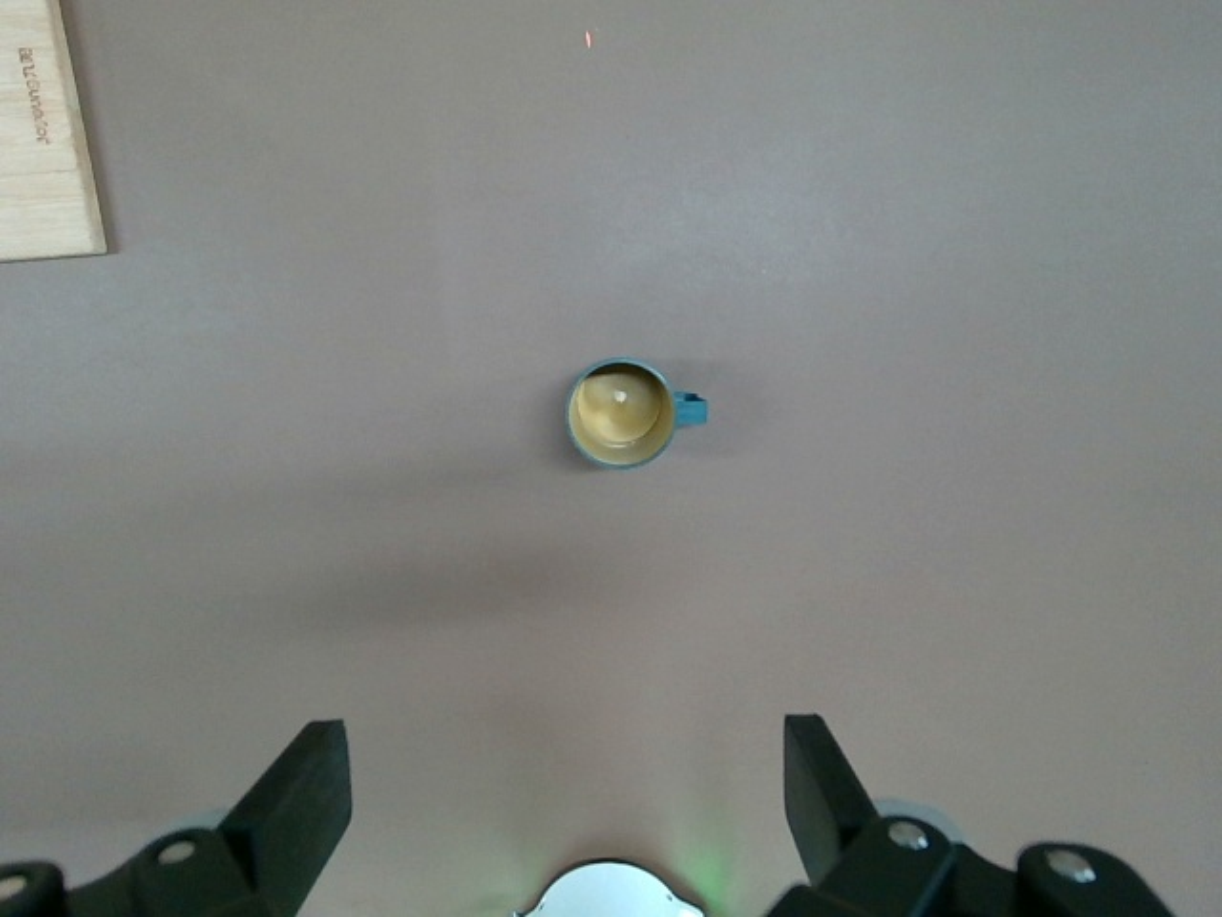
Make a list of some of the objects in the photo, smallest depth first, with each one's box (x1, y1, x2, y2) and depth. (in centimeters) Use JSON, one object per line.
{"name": "light wooden board", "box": [0, 0, 105, 260], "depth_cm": 59.9}
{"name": "blue mug", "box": [565, 357, 708, 470], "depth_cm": 63.1}

